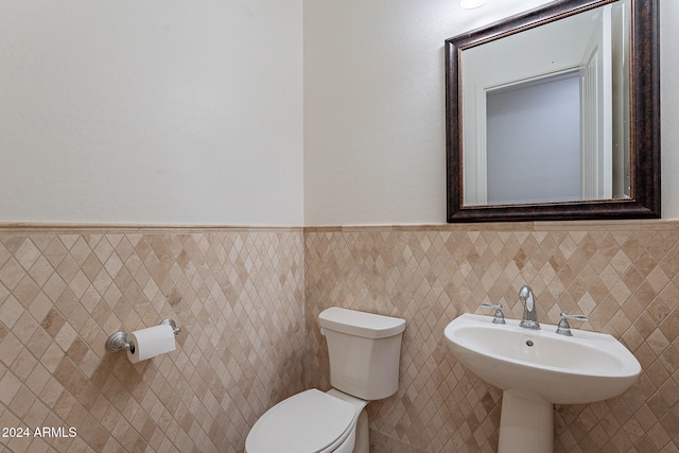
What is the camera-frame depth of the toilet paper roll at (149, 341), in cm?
111.2
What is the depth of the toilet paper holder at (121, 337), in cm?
111.5
